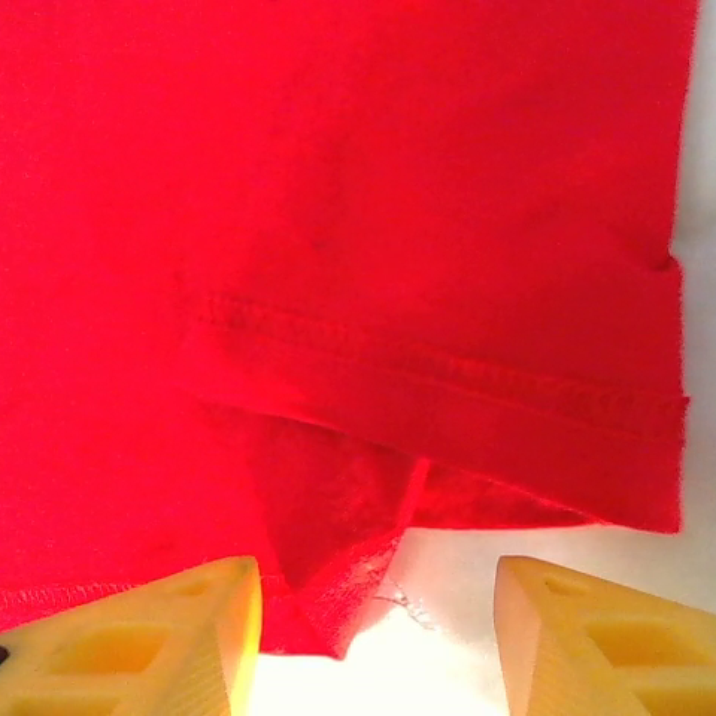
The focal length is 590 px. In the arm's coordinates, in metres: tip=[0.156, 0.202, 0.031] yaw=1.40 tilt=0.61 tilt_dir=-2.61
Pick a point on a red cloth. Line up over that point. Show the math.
Red cloth: pixel (290, 282)
Spot straight below the gripper: (426, 545)
Gap right in the picture ≈ -0.029 m
Gap up in the picture ≈ 0.053 m
Picture right, in the arm's axes = (cos(yaw), sin(yaw)) = (cos(1.40), sin(1.40)) = (0.170, 0.985)
Picture up, in the arm's axes = (-sin(yaw), cos(yaw)) = (-0.985, 0.170)
Move = gap right · picture right + gap up · picture up = -0.029 · (0.170, 0.985) + 0.053 · (-0.985, 0.170) = (-0.057, -0.020) m
Goal = tip + move = (0.156, 0.202) + (-0.057, -0.020) = (0.099, 0.182) m
Distance to move = √((-0.057)² + (-0.020)²) = 0.060 m
Lined up before moving (within 0.02 m)? 0.060 ≥ 0.02, so no
